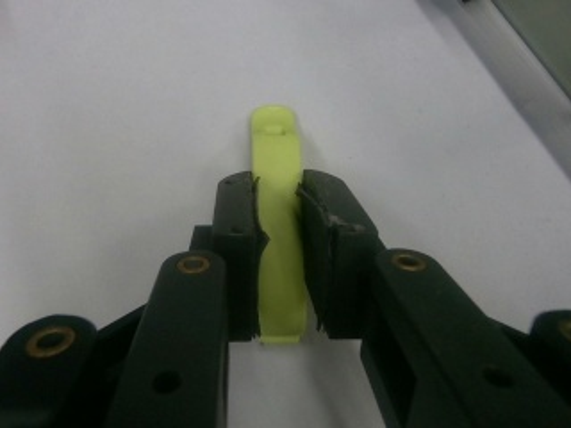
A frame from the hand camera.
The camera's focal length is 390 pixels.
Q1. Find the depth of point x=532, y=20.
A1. 0.13 m.

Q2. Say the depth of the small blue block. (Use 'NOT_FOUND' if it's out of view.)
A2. NOT_FOUND

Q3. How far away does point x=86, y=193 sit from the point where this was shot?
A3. 0.11 m.

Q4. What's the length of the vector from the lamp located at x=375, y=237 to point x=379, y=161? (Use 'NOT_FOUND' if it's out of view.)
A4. NOT_FOUND

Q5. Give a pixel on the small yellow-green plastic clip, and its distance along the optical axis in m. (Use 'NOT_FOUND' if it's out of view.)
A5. x=279, y=232, 0.09 m

